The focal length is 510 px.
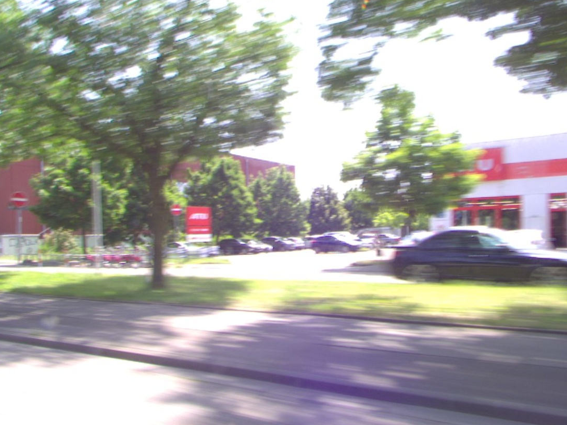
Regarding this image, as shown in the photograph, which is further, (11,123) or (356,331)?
(11,123)

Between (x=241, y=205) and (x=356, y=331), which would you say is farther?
(x=241, y=205)

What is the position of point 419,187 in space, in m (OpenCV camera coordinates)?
(5.47, -0.96, 20.35)

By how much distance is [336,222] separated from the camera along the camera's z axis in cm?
6795

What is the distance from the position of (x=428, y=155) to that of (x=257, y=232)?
4127cm

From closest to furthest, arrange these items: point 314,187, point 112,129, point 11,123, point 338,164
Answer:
point 112,129, point 11,123, point 338,164, point 314,187

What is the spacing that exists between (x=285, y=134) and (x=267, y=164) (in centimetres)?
6208

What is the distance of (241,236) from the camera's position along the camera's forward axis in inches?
2145

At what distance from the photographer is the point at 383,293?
10.5 meters

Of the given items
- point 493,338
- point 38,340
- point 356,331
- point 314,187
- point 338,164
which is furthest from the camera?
point 314,187

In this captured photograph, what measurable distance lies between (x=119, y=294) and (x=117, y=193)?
24335mm

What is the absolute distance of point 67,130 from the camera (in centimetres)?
1533

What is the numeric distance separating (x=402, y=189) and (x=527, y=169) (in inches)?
584

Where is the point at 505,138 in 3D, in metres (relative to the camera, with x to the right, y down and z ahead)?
(14.18, -4.51, 32.32)

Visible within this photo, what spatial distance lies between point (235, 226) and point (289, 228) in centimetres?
1057

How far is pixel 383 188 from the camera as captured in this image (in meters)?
20.2

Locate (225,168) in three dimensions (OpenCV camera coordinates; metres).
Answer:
(-5.60, -4.06, 50.57)

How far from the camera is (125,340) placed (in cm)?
755

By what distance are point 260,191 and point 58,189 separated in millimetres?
29848

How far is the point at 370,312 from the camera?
8.60 metres

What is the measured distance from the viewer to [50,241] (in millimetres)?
45659

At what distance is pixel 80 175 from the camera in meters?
33.6

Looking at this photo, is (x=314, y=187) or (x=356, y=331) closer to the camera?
(x=356, y=331)
